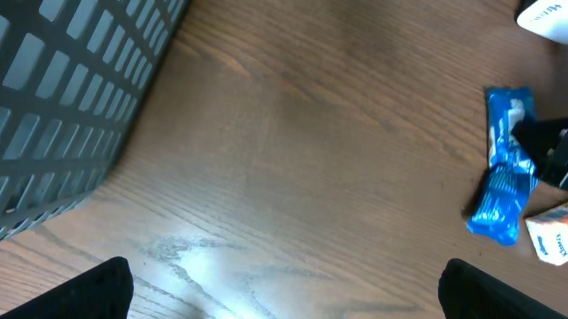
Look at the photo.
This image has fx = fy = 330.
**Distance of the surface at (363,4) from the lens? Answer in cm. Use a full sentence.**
Relative to the camera, the surface at (363,4) sits at a depth of 38.2 cm.

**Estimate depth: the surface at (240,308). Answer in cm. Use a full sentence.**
The estimated depth of the surface at (240,308) from the camera is 35.9 cm.

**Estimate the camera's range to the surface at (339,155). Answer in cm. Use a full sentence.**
The distance between the lens and the surface at (339,155) is 37.5 cm.

